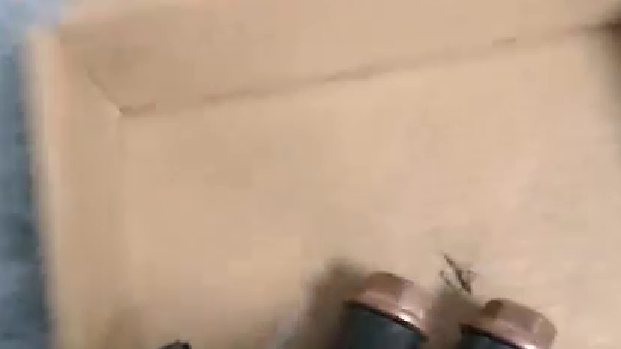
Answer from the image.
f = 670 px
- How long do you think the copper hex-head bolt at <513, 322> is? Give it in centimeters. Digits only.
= 1.6
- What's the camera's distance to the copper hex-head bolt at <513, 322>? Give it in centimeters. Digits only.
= 14.3
